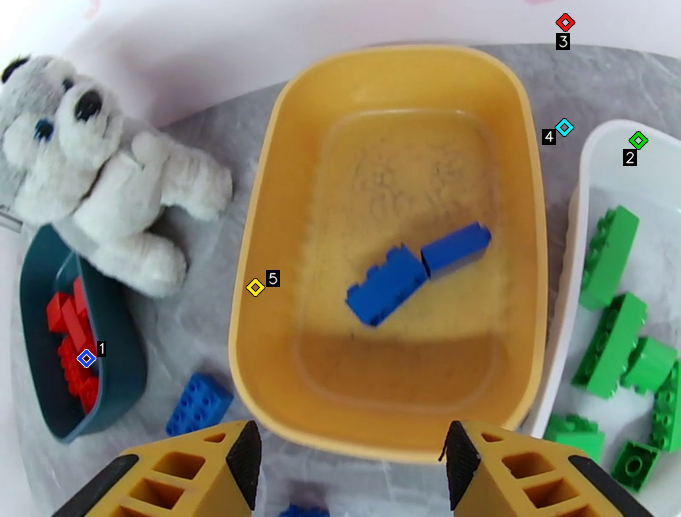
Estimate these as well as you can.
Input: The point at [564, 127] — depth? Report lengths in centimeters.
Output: In camera coordinates, the point at [564, 127] has a depth of 23cm.
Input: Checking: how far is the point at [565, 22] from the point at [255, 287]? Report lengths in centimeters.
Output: From the point at [565, 22] to the point at [255, 287] it is 34cm.
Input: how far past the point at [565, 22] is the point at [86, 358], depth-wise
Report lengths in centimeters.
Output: Along the optical axis, the point at [86, 358] is offset behind the point at [565, 22] by 8cm.
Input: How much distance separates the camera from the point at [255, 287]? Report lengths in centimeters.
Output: The point at [255, 287] has a depth from the camera of 20cm.
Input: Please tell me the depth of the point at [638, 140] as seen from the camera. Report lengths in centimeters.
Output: The distance between the lens and the point at [638, 140] is 16cm.
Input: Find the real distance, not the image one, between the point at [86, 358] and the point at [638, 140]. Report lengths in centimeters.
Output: The estimated distance from the point at [638, 140] to the point at [86, 358] is 53cm.
